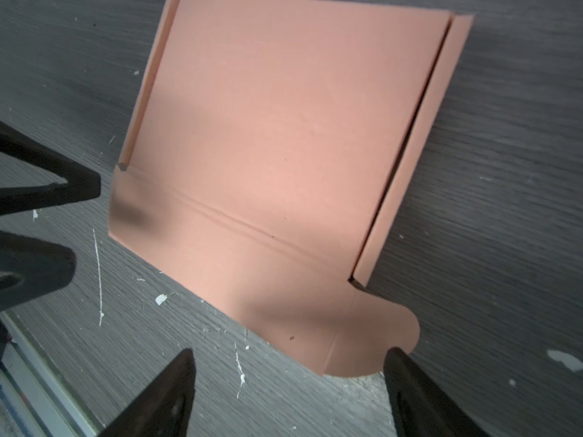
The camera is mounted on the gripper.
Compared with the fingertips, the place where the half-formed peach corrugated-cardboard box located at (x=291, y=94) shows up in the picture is higher.
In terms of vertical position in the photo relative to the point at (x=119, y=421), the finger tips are further up.
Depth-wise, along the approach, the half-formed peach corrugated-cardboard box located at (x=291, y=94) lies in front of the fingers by 6.0 cm.
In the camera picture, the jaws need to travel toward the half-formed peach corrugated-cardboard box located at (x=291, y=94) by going up.
